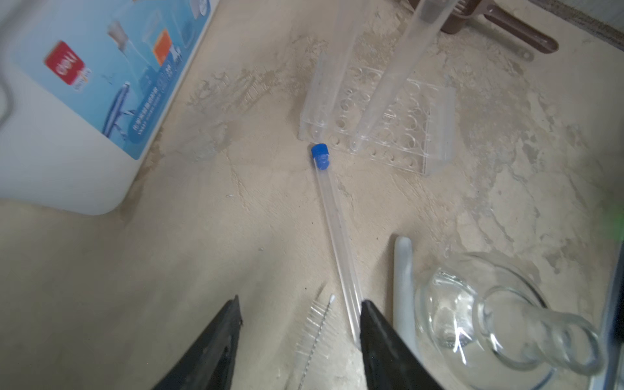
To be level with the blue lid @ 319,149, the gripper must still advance 13.6 cm.
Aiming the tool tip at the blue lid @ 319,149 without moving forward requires 2.1 cm right and 2.7 cm up.
